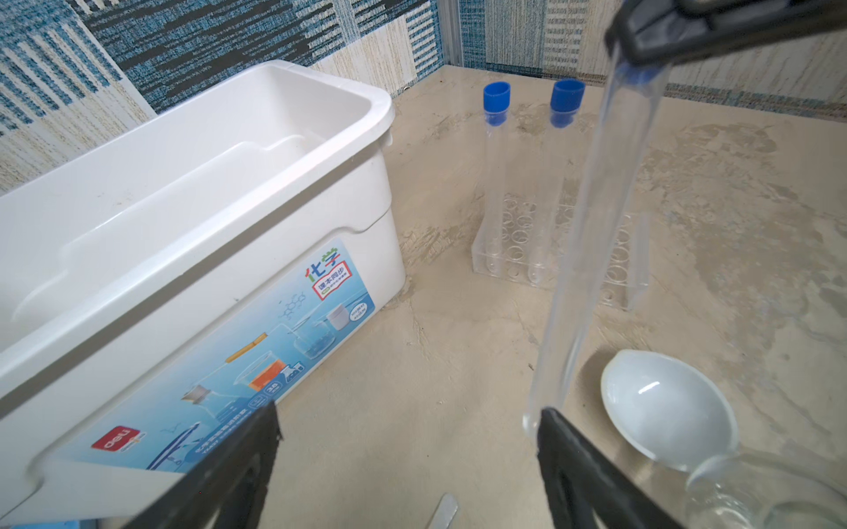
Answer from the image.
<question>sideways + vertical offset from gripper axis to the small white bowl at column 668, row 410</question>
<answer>Right by 170 millimeters; down by 80 millimeters.</answer>
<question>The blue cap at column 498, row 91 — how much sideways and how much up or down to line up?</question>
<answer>Right by 57 millimeters; up by 91 millimeters.</answer>
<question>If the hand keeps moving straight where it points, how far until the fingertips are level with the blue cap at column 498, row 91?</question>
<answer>136 millimeters.</answer>
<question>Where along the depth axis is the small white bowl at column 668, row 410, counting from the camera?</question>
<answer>189 millimeters.</answer>
